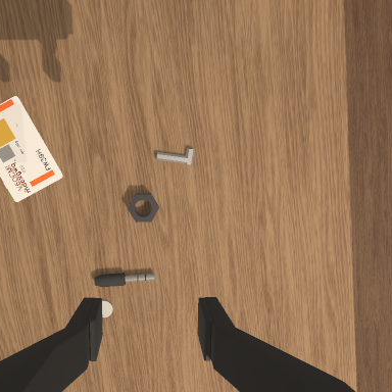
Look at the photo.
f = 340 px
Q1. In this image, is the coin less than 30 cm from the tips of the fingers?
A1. yes

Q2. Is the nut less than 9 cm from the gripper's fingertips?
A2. no

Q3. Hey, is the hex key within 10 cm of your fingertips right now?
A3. no

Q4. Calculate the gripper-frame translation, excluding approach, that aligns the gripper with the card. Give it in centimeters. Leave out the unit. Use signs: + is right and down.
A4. (-12.6, -5.4)

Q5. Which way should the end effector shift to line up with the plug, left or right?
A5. left

